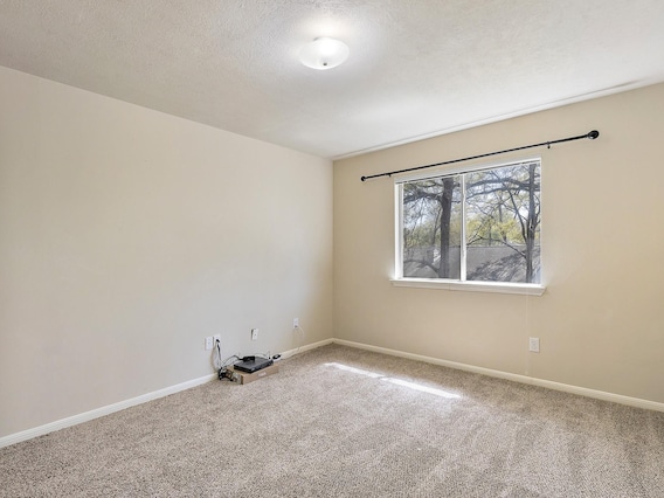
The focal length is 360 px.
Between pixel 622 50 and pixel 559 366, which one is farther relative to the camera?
pixel 559 366

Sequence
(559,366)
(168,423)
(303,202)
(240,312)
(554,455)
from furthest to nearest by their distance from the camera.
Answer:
(303,202), (240,312), (559,366), (168,423), (554,455)

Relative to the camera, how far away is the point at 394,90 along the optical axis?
2.63 metres

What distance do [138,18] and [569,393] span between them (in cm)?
385

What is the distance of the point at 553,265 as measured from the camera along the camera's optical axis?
3.02 m

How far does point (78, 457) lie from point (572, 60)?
377cm

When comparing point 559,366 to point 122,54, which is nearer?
point 122,54

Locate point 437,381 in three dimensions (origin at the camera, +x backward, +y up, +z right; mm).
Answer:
(-3241, -1189, 947)

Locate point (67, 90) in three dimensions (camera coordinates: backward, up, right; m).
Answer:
(-2.50, 1.09, -1.83)

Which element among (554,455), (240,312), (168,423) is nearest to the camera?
(554,455)

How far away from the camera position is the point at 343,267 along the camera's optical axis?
15.0 ft

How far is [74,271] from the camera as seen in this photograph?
252 cm

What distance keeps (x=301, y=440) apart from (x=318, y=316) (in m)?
2.24

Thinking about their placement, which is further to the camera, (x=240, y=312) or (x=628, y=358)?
(x=240, y=312)

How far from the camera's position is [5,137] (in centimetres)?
225

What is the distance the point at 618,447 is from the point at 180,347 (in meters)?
3.16

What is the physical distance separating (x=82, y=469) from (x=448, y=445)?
2.07 meters

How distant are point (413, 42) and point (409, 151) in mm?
1974

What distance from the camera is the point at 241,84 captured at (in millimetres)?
2525

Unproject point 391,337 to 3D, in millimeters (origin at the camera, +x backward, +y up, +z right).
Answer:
(-4098, -1000, 667)

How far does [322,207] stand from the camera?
14.8 ft

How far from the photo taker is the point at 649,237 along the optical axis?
103 inches

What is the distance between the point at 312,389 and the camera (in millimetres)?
3072
